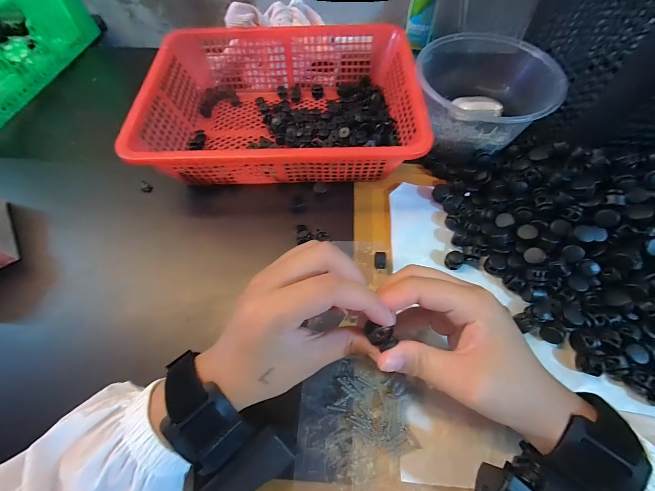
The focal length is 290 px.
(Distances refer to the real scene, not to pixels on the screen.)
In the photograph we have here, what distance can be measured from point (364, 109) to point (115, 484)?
16.21 inches

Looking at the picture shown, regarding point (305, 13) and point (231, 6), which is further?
point (305, 13)

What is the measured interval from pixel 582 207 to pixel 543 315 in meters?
0.107

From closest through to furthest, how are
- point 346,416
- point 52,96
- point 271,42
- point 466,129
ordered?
point 346,416, point 466,129, point 271,42, point 52,96

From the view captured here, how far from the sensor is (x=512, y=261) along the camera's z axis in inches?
10.51

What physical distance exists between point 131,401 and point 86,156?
47.2 centimetres

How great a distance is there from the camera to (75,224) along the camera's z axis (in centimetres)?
49.5

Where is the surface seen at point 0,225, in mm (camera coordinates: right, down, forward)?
(-343, -21, 301)

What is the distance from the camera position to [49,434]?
177 mm

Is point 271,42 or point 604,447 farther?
point 271,42

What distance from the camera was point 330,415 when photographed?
0.756ft

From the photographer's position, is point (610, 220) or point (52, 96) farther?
point (52, 96)

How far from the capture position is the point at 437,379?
0.532 ft

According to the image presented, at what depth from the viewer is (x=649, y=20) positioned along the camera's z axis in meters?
0.219

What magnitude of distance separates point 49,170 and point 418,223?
21.55 inches

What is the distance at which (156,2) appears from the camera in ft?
1.746

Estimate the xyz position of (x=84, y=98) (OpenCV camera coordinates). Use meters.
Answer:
(-0.393, -0.238, 0.465)

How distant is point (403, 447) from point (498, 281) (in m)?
0.169

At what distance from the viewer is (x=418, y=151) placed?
0.905 feet

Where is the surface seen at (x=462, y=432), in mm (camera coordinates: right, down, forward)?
(105, 144, 221)

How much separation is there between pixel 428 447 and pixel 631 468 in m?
0.113

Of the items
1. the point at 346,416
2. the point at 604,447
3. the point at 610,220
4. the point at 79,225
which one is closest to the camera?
the point at 604,447

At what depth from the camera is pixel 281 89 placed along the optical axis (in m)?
0.404
